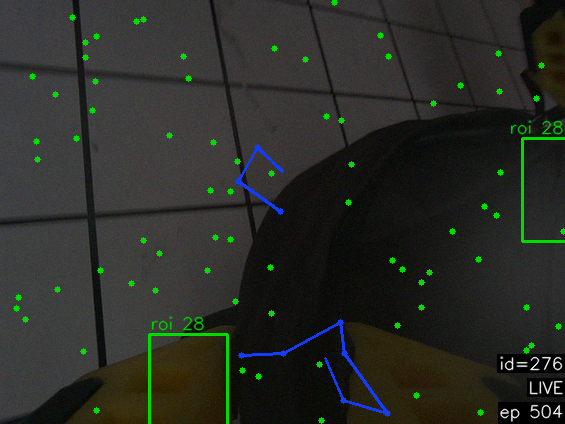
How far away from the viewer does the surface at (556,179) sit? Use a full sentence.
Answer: The camera sees the surface at (556,179) at a depth of 25.6 cm.
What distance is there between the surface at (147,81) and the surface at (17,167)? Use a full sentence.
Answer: The vector from the surface at (147,81) to the surface at (17,167) has a length of 10.0 cm.
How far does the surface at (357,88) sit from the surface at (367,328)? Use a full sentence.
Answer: A straight line from the surface at (367,328) to the surface at (357,88) would be 29.1 cm long.
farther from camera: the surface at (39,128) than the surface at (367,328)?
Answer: Yes
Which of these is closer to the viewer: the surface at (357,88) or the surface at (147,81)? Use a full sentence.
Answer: Depth-wise, of the surface at (357,88) and the surface at (147,81), the nearer is the surface at (147,81).
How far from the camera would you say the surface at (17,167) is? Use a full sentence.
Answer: In this image, the depth of the surface at (17,167) is roughly 19.8 cm.
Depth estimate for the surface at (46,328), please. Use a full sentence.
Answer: The range from the camera to the surface at (46,328) is 18.1 cm.
